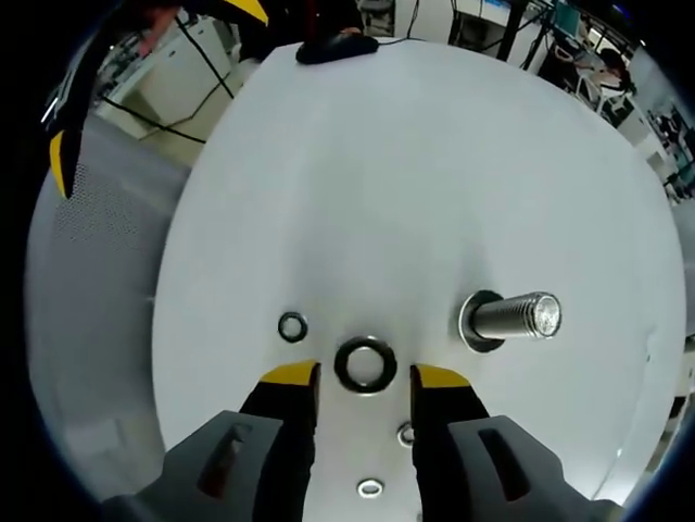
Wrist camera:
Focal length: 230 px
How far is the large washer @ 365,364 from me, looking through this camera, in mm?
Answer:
123 mm.
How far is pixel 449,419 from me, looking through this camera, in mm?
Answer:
60 mm.
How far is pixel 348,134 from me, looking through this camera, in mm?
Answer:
164 mm.
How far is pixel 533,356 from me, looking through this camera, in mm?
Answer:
114 mm.
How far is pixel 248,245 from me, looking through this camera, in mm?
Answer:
146 mm.
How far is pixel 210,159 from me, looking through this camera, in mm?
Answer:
172 mm.
